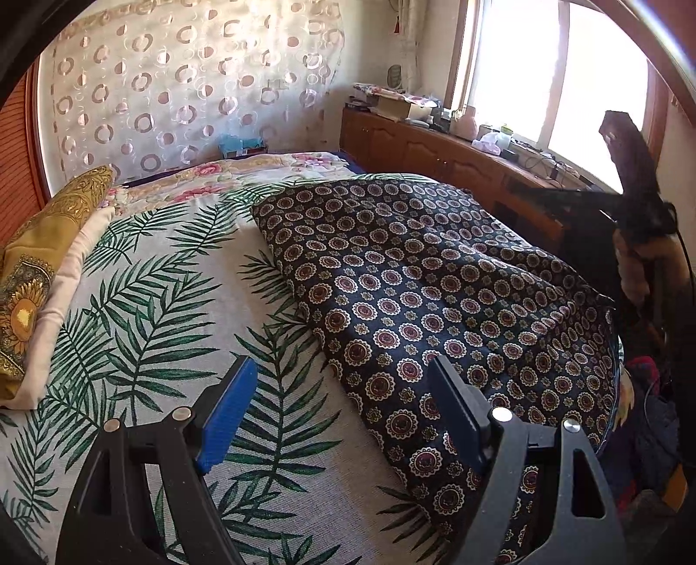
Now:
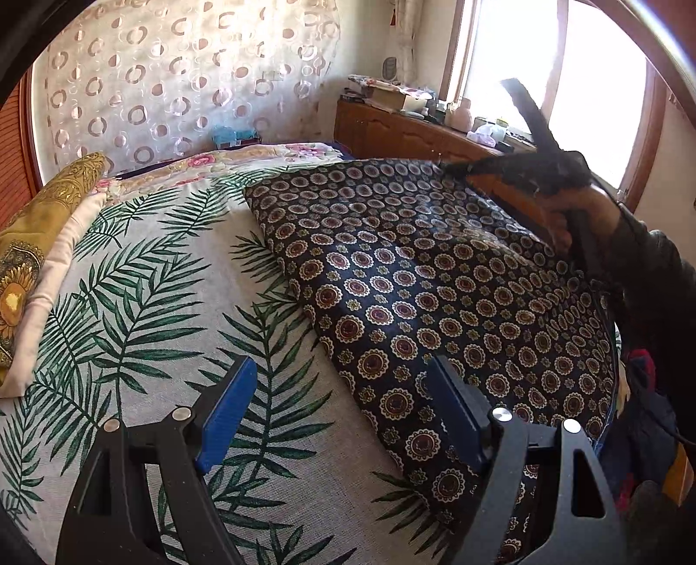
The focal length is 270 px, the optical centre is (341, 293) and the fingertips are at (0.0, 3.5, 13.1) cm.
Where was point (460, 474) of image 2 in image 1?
[460, 489]
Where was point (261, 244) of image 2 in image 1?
[271, 264]
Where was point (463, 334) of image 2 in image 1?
[467, 354]
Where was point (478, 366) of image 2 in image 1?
[480, 386]
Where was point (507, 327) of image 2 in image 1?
[510, 348]
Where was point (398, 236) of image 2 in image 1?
[406, 254]
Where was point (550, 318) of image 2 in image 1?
[552, 337]
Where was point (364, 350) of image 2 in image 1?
[372, 373]
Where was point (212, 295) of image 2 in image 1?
[223, 316]
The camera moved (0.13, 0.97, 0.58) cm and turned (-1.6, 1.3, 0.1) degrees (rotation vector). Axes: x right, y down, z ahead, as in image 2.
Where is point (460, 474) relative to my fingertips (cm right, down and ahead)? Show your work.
Match in image 1: (460, 489)
Lens distortion: too large to triangulate
Depth ≈ 8.9 cm
Right of the camera ≈ 5.2 cm
Down from the camera ≈ 7.9 cm
From the fingertips = (right, down, depth) − fingertips = (5.2, 7.9, 8.9) − (0.0, 3.5, 13.1) = (5.2, 4.4, -4.2) cm
Between the fingers? no
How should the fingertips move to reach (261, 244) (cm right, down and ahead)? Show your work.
Match in image 1: (271, 264)
Lens distortion: too large to triangulate
Depth ≈ 21.3 cm
Right of the camera ≈ -6.6 cm
Down from the camera ≈ -4.0 cm
From the fingertips = (right, down, depth) − fingertips = (-6.6, -4.0, 21.3) − (0.0, 3.5, 13.1) = (-6.6, -7.5, 8.2) cm
Between the fingers? no
